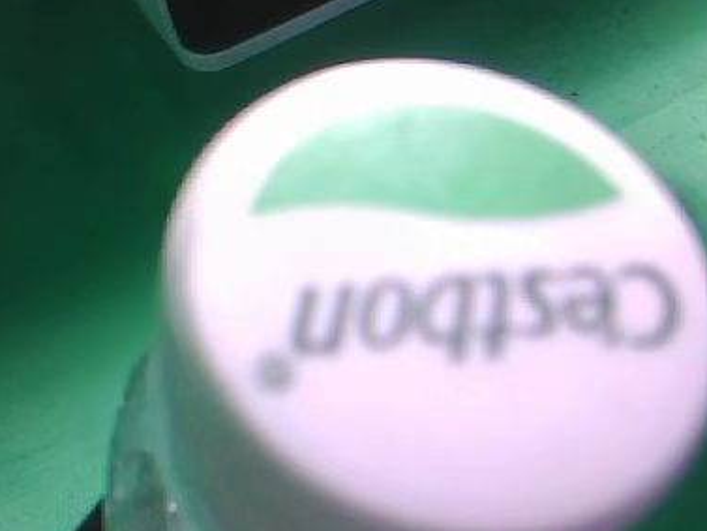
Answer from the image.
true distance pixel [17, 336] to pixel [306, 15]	22.3 centimeters.
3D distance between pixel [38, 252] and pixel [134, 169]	6.2 centimeters.
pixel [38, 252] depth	42.4 centimeters.
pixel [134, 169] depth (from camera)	44.9 centimeters.
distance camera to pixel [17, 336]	39.9 centimeters.
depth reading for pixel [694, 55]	46.9 centimeters.
